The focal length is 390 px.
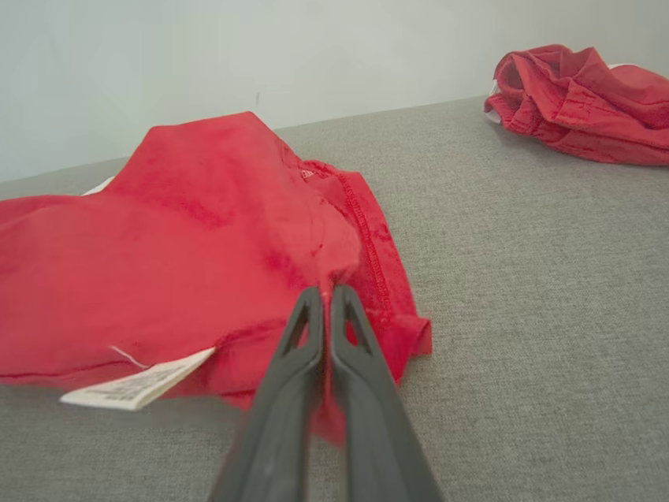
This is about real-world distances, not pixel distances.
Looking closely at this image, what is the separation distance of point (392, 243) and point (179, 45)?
0.510m

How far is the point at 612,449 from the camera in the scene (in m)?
0.128

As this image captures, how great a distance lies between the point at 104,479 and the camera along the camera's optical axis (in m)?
0.153

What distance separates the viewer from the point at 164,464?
0.504 feet

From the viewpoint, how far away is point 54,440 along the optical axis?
17.0 centimetres

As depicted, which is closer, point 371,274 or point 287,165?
point 371,274

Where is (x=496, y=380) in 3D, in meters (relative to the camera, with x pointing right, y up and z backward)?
(0.068, -0.054, -0.155)

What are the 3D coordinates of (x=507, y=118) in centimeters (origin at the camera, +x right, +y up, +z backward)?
(13.3, 10.1, -30.0)

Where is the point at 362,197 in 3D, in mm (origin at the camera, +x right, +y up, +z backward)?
(18, 34, -249)

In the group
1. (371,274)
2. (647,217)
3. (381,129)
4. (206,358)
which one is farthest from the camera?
(381,129)

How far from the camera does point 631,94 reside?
0.245 metres

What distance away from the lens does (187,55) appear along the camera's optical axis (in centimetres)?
56.9

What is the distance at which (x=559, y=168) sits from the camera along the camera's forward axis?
26.5cm

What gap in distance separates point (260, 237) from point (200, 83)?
1.583 feet

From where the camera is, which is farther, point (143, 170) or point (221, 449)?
point (143, 170)

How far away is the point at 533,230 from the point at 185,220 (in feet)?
0.663

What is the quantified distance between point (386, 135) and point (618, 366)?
0.879 ft

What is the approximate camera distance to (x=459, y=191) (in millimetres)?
261

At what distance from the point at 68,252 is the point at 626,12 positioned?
0.681m

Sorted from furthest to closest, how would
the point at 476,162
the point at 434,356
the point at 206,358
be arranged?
the point at 476,162 > the point at 434,356 > the point at 206,358

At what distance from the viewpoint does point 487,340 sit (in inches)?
6.68

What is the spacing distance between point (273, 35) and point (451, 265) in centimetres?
47.7

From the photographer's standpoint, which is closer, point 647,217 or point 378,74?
point 647,217
